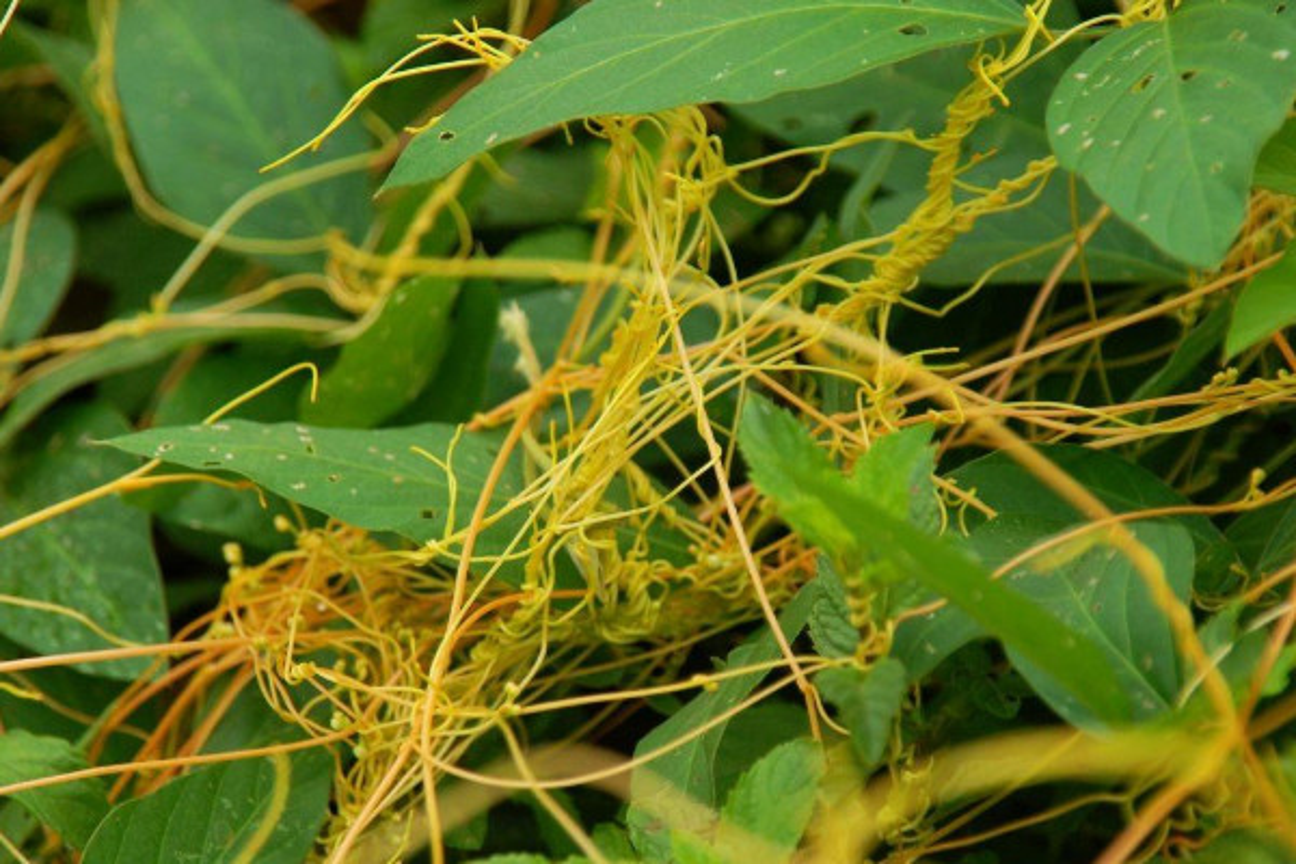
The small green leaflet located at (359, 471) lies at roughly 15.5 inches from the camera.
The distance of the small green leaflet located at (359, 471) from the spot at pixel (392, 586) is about 1.4 inches.
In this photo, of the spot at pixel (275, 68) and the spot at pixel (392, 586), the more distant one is the spot at pixel (275, 68).
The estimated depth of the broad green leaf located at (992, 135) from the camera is 17.8 inches.
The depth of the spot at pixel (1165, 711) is 13.4 inches.
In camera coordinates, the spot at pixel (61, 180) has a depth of 21.8 inches.
